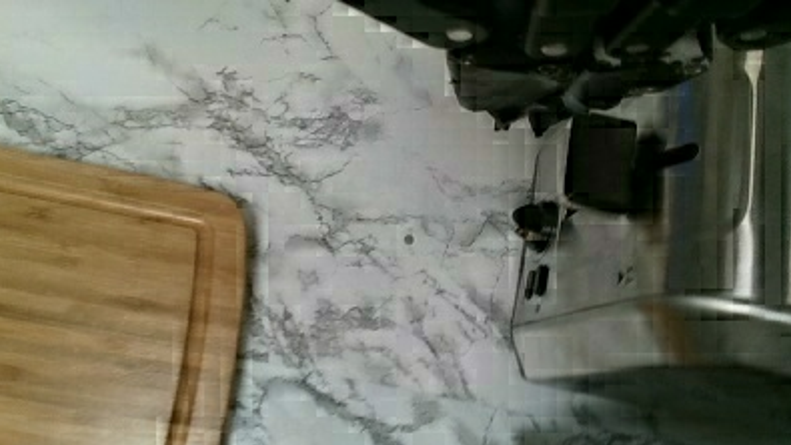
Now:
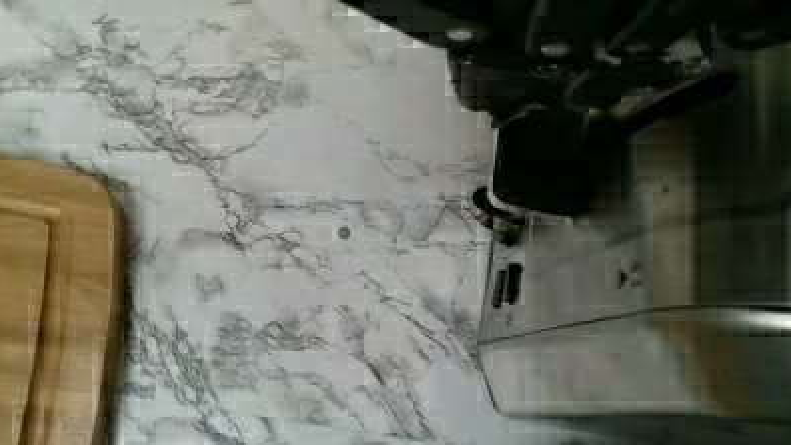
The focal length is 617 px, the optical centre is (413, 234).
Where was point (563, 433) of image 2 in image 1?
[575, 399]
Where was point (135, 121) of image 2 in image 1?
[251, 152]
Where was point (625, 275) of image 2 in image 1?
[622, 275]
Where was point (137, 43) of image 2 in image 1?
[251, 90]
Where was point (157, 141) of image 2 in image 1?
[268, 167]
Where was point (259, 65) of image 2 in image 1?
[344, 107]
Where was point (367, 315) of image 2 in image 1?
[425, 304]
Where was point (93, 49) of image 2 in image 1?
[217, 94]
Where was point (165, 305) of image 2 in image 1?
[276, 293]
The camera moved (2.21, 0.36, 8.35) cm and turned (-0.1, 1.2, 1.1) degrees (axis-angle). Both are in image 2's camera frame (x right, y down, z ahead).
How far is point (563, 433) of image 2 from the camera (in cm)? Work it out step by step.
Match in image 1: (575, 399)
Lens distortion: small
With the camera's turn undone = (575, 399) rotated by (0.1, -1.2, -1.1) degrees = (564, 394)
Disparity in y = 394 - 433 = -39 px
Pixels from centre = 394 - 234 = 160 px
Depth = (focal length * move down - pixels from centre * move ahead) / disparity = (617 * 0.36 - 160 * 8.35) / (-39) = (222.12 - 1336) / (-39) = -1113.88 / (-39) = 28.6 cm
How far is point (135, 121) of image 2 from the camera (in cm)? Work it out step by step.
Match in image 1: (251, 152)
Lens distortion: small
With the camera's turn undone = (251, 152) rotated by (0.1, -1.2, -1.1) degrees = (236, 154)
Disparity in x = 236 - 135 = 101 px
Pixels from centre = 236 - 413 = -177 px
Depth = (focal length * move right - pixels from centre * move ahead) / disparity = (617 * 2.21 - (-177) * 8.35) / 101 = (1363.57 - (-1477.95)) / 101 = 2841.52 / 101 = 28.1 cm
